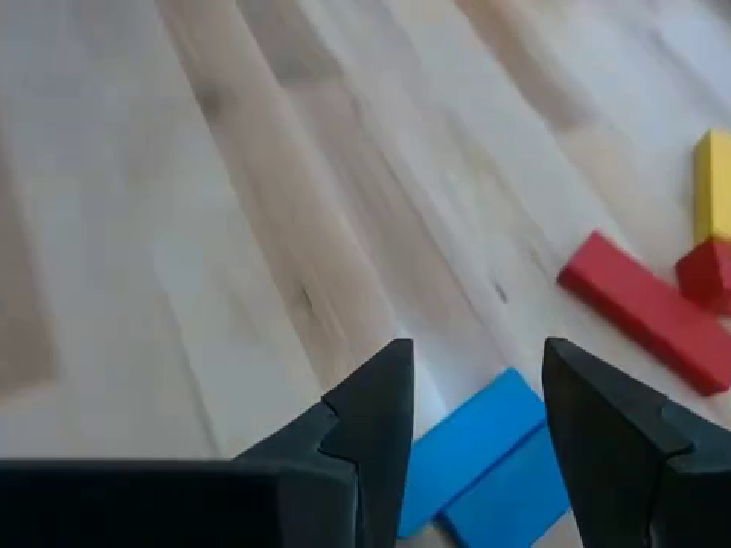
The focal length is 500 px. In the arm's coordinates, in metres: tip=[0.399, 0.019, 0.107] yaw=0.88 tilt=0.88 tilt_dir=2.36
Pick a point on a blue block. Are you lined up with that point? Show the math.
Blue block: at (477, 434)
Spot straight below the gripper: (430, 442)
Gap right in the picture ≈ 0.019 m
Gap up in the picture ≈ 0.004 m
Picture right, in the arm's axes = (cos(yaw), sin(yaw)) = (cos(0.88), sin(0.88)) = (0.637, 0.771)
Picture up, in the arm's axes = (-sin(yaw), cos(yaw)) = (-0.771, 0.637)
Move = gap right · picture right + gap up · picture up = 0.019 · (0.637, 0.771) + 0.004 · (-0.771, 0.637) = (0.009, 0.017) m
New position = tip + move = (0.399, 0.019) + (0.009, 0.017) = (0.408, 0.036) m
Length of the move = √(0.009² + 0.017²) = 0.019 m
Lined up (within 0.02 m)? 0.019 < 0.02, so yes
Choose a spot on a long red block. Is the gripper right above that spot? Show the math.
Long red block: at (667, 324)
Spot straight below the gripper: (430, 442)
Gap right in the picture ≈ 0.111 m
Gap up in the picture ≈ 0.056 m
Picture right, in the arm's axes = (cos(yaw), sin(yaw)) = (cos(0.88), sin(0.88)) = (0.637, 0.771)
Picture up, in the arm's axes = (-sin(yaw), cos(yaw)) = (-0.771, 0.637)
Move = gap right · picture right + gap up · picture up = 0.111 · (0.637, 0.771) + 0.056 · (-0.771, 0.637) = (0.028, 0.121) m
New position = tip + move = (0.399, 0.019) + (0.028, 0.121) = (0.427, 0.140) m
Length of the move = √(0.028² + 0.121²) = 0.124 m
Lined up (within 0.02 m)? 0.124 ≥ 0.02, so no
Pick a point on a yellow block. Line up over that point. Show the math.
Yellow block: at (724, 180)
Spot straight below the gripper: (430, 442)
Gap right in the picture ≈ 0.164 m
Gap up in the picture ≈ 0.144 m
Picture right, in the arm's axes = (cos(yaw), sin(yaw)) = (cos(0.88), sin(0.88)) = (0.637, 0.771)
Picture up, in the arm's axes = (-sin(yaw), cos(yaw)) = (-0.771, 0.637)
Move = gap right · picture right + gap up · picture up = 0.164 · (0.637, 0.771) + 0.144 · (-0.771, 0.637) = (-0.007, 0.218) m
New position = tip + move = (0.399, 0.019) + (-0.007, 0.218) = (0.392, 0.237) m
Length of the move = √((-0.007)² + 0.218²) = 0.218 m
Lined up before moving (within 0.02 m)? 0.218 ≥ 0.02, so no
